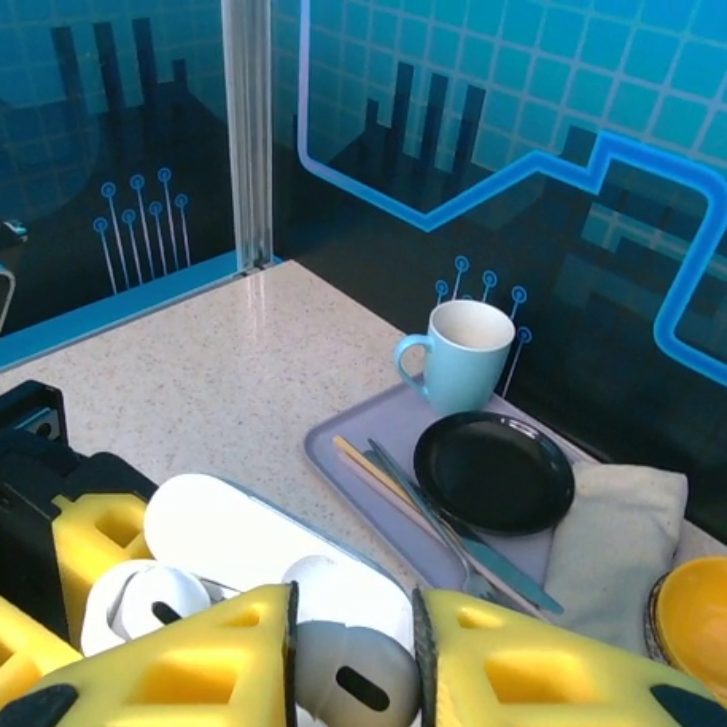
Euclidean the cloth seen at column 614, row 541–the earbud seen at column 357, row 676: 49.6cm
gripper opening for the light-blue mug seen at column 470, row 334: 11.8cm
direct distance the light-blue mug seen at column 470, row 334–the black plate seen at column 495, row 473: 14.4cm
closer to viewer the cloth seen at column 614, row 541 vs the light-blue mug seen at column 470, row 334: the cloth
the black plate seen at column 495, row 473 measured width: 14.9cm
